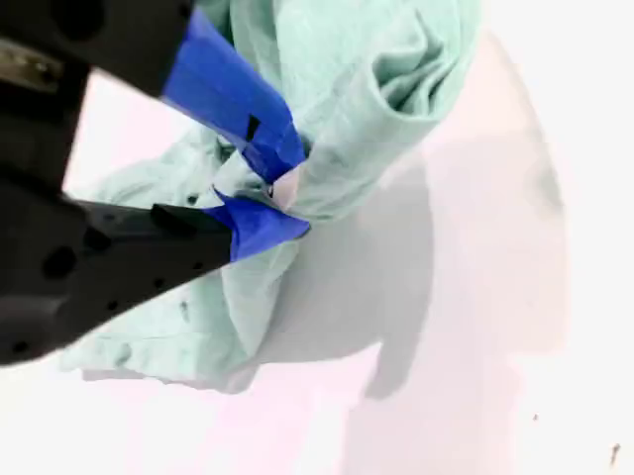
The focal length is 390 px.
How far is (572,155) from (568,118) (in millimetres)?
15

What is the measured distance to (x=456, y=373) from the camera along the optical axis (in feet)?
0.466

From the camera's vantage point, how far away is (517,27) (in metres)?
0.160

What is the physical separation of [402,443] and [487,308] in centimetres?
6.1

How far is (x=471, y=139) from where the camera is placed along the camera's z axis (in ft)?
0.527

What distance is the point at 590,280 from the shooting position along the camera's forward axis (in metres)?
0.125

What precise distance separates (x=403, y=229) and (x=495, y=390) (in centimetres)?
7.1

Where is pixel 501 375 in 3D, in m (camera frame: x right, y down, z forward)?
(0.062, 0.046, 0.133)

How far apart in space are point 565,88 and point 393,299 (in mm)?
103

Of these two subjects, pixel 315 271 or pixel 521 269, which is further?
pixel 315 271

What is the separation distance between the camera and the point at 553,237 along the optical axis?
134mm

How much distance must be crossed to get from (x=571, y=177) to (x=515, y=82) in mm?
47

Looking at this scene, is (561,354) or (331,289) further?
(331,289)

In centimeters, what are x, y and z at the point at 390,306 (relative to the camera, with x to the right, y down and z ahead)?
(3.0, 2.7, 16.4)

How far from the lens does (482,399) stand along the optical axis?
135 millimetres

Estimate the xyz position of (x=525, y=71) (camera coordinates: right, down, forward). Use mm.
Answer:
(82, -68, 154)

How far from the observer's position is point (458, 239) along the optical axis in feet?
0.505

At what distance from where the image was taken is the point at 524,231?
0.140 meters

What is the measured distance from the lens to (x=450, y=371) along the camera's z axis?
0.143m

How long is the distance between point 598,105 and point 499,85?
37mm
